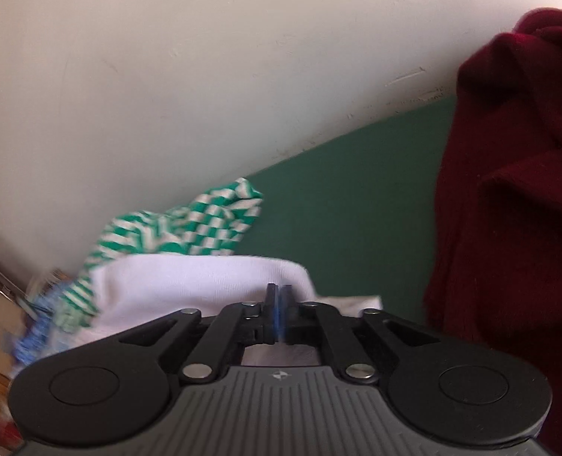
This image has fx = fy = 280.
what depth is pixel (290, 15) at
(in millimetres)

198mm from the camera.

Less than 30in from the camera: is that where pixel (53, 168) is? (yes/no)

Yes.

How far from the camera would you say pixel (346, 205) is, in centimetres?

That's 24.6cm.

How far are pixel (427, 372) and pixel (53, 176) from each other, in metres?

Around 0.609m, point to point.

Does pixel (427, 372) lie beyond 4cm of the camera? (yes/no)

Yes.

